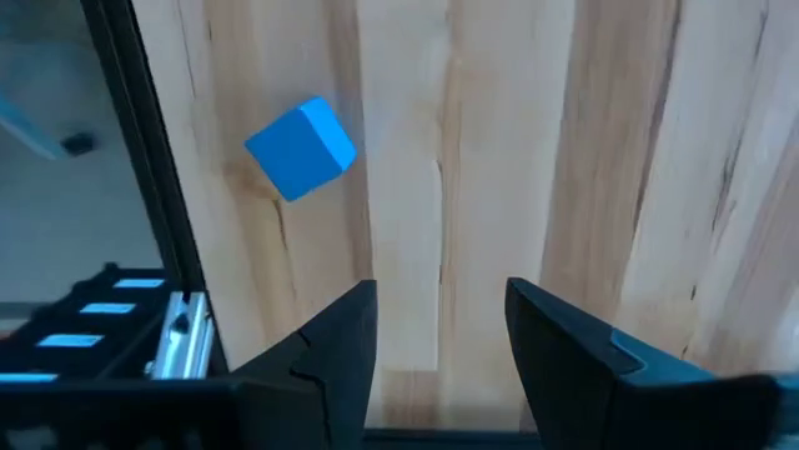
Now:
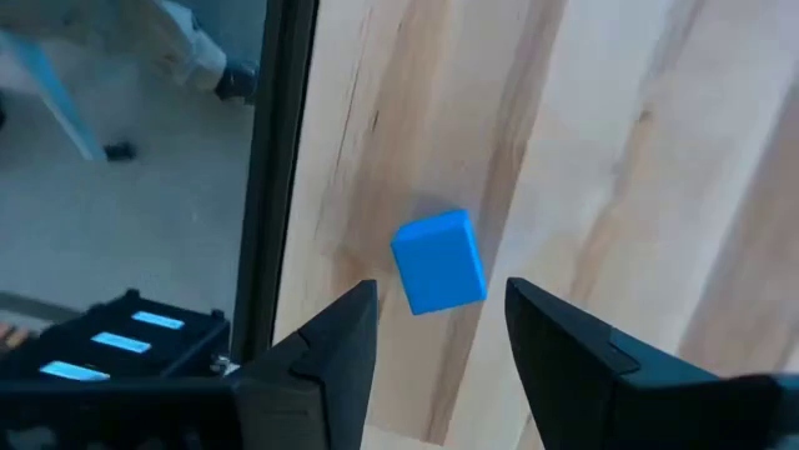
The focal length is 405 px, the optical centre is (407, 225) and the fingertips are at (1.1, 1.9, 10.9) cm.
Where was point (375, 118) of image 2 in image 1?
[208, 28]
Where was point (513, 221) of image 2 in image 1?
[369, 92]
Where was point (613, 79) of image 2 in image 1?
out of view
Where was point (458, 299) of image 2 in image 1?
[322, 176]
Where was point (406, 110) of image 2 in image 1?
[233, 10]
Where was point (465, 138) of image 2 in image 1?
[297, 21]
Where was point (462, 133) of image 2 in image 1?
[292, 17]
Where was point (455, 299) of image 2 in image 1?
[318, 177]
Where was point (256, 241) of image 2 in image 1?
[151, 178]
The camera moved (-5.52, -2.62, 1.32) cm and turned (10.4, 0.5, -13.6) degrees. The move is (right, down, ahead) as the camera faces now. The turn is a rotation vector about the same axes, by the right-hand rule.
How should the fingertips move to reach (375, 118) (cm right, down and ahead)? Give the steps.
In image 1: (208, 28)
Lens distortion: small
Without the rotation = (208, 28) rotated by (-10.4, -0.5, 13.6) degrees = (259, 74)
Parallax in x = 259 - 375 = -116 px
Pixels from centre = 259 - 407 = -148 px
Depth = (focal length × move right - pixels from centre × move ahead) / parallax = (405 × (-5.52) - (-148) × 1.32) / (-116) = (-2235.6 - (-195.36)) / (-116) = -2040.24 / (-116) = 17.6 cm
Right of the camera = (x - centre x) × depth / focal length = (375 - 407) × 17.6 / 405 = -1.4 cm
Down from the camera = (y - centre y) × depth / focal length = (118 - 225) × 17.6 / 405 = -4.6 cm
Offset = (right, down, depth) - fingertips = (-1.4, -4.6, 17.6) - (1.1, 1.9, 10.9) = (-2.5, -6.5, 6.7) cm
If I closed now, would that point be between the fingertips? no
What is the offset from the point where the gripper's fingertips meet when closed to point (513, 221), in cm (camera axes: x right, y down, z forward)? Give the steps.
In image 1: (369, 92)
Lens distortion: small
Without the rotation = (369, 92) rotated by (-10.4, -0.5, 13.6) degrees = (390, 164)
Parallax in x = 390 - 513 = -123 px
Pixels from centre = 390 - 407 = -17 px
Depth = (focal length × move right - pixels from centre × move ahead) / parallax = (405 × (-5.52) - (-17) × 1.32) / (-123) = (-2235.6 - (-22.44)) / (-123) = -2213.16 / (-123) = 18.0 cm
Right of the camera = (x - centre x) × depth / focal length = (513 - 407) × 18.0 / 405 = 4.7 cm
Down from the camera = (y - centre y) × depth / focal length = (221 - 225) × 18.0 / 405 = -0.2 cm
Offset = (right, down, depth) - fingertips = (4.7, -0.2, 18.0) - (1.1, 1.9, 10.9) = (3.6, -2.1, 7.1) cm
If I closed now, would that point be between the fingertips? no
